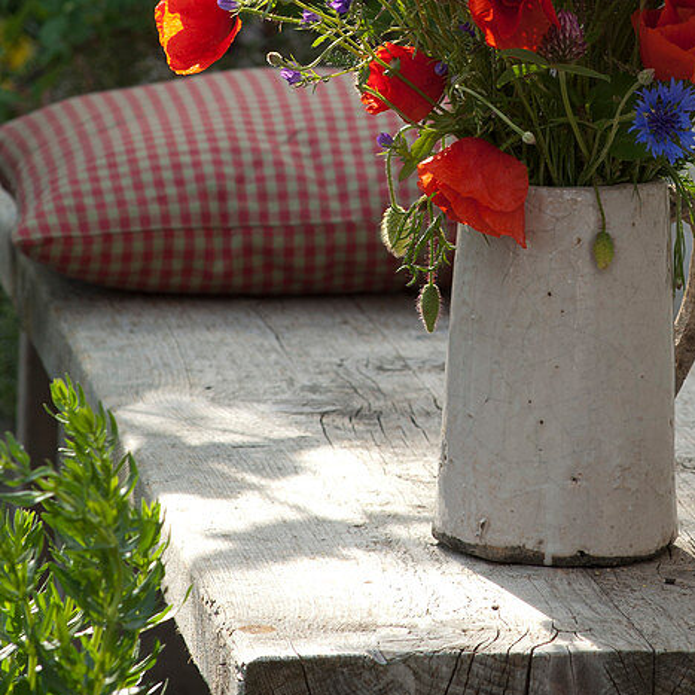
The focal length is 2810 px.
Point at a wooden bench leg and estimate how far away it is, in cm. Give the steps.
Pixel: (33, 407)
Edge pixels: (26, 332), (39, 466)
Size in the image = √((39 - 26)² + (466 - 332)²) = 135 px
Actual size ≈ 11.9 cm
Distance from the camera = focal length × actual size / size in the image = 2810 × 11.9 / 135 = 247.7 cm
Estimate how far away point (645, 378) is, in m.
1.668
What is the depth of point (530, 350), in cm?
164.6
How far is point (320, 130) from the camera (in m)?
2.340
